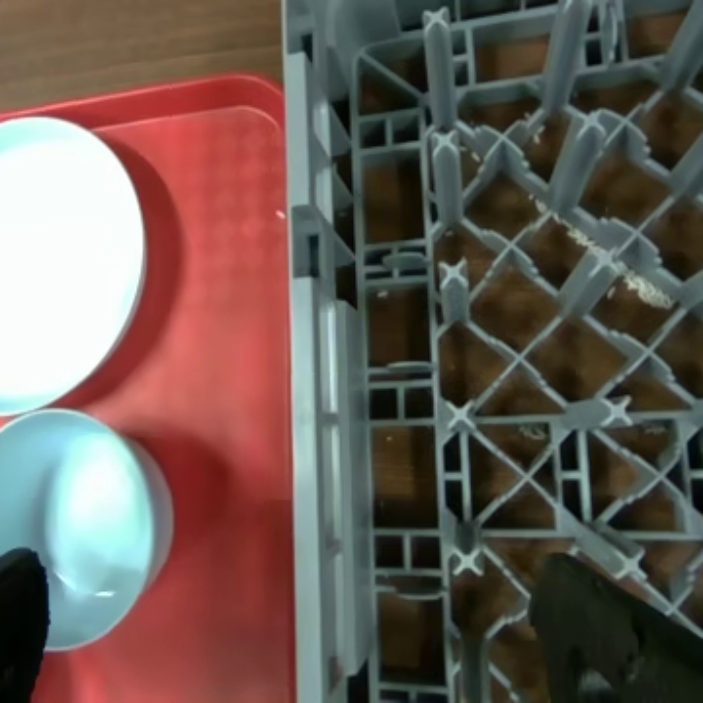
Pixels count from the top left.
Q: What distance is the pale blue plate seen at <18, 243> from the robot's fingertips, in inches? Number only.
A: 14.4
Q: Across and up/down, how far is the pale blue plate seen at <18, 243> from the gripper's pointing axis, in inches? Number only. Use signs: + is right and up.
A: [-6.8, -1.3]
